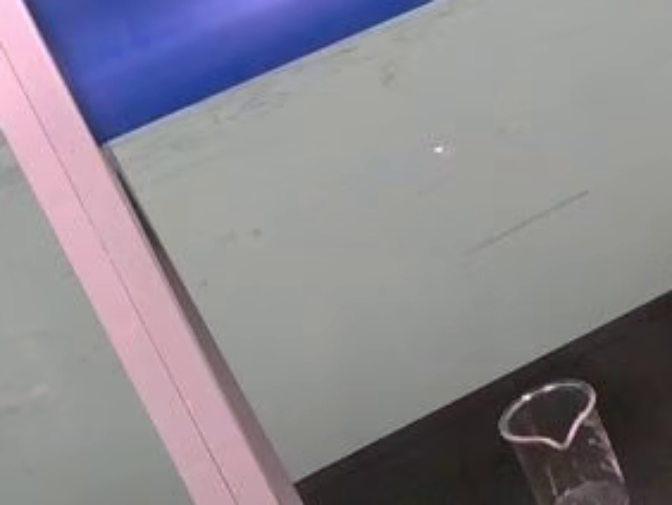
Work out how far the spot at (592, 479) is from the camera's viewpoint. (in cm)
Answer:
33
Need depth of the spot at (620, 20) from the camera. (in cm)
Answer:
69
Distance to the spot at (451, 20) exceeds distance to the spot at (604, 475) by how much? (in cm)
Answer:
34
